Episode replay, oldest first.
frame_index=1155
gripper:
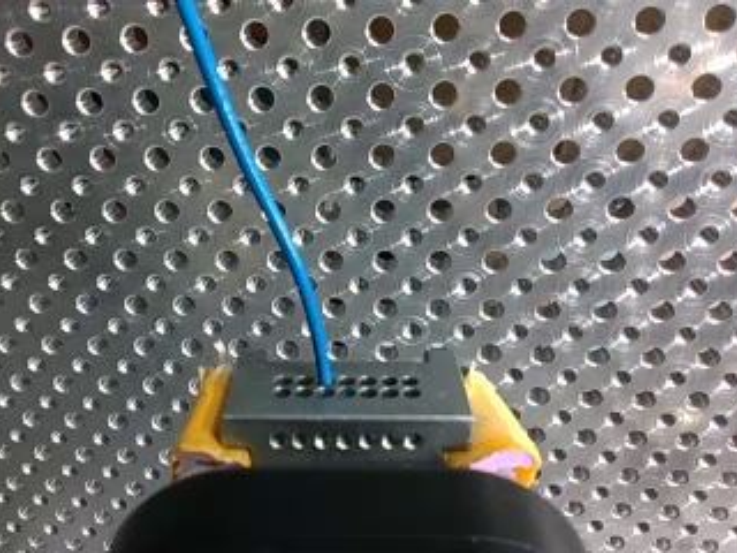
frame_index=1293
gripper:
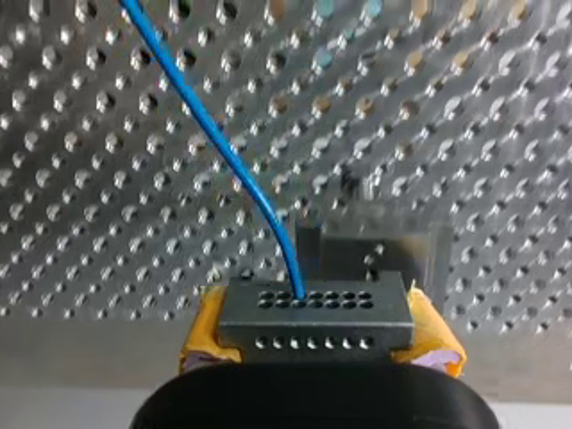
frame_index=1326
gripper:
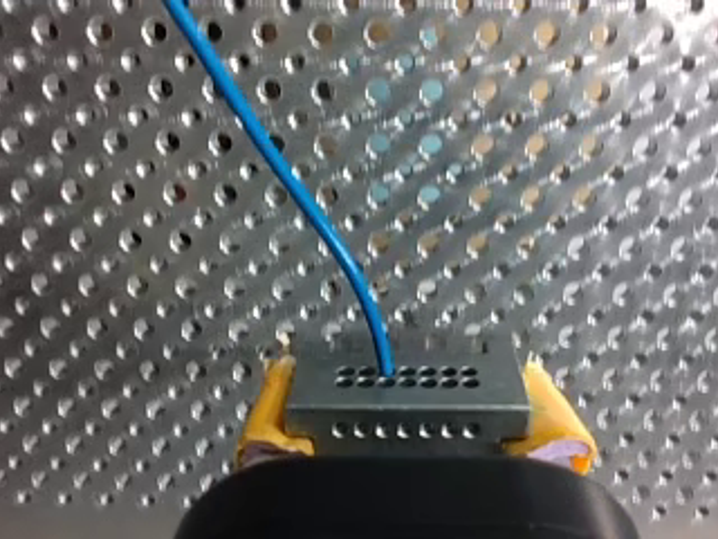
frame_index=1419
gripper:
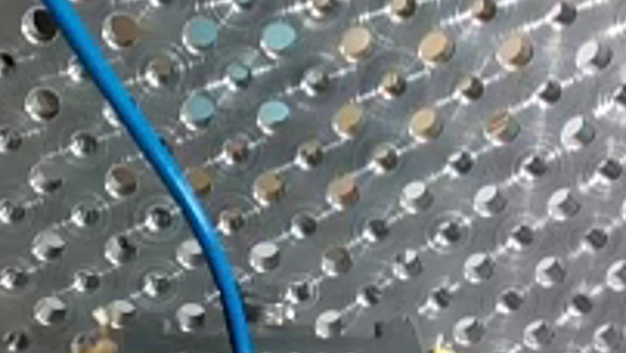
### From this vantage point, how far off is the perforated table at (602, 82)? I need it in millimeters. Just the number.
249

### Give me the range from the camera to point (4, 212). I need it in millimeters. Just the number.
252

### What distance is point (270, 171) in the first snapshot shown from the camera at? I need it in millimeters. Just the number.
244

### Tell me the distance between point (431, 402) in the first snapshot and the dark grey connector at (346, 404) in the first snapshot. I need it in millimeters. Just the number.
14

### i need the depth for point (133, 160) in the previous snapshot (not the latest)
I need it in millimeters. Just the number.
270

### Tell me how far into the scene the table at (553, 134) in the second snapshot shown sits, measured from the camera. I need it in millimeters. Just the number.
247

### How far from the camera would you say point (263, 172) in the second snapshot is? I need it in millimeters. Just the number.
269

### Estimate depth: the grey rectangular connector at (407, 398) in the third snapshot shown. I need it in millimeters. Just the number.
111

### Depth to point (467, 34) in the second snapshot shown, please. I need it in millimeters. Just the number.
227

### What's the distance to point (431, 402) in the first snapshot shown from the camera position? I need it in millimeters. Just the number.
114

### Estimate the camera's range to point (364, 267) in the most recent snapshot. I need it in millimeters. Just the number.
262

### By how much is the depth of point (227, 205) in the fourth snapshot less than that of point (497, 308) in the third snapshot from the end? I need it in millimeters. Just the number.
53

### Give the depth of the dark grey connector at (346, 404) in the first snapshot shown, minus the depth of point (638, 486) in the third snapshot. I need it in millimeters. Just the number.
-191

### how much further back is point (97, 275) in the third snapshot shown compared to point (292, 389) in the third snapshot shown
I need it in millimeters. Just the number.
172

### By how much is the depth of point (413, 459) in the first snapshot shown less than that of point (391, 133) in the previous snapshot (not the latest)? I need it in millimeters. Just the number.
144

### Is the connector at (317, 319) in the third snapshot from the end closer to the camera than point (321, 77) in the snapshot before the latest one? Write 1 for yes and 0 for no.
1

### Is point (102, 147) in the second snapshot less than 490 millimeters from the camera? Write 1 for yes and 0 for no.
1

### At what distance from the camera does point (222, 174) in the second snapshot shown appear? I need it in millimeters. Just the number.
272

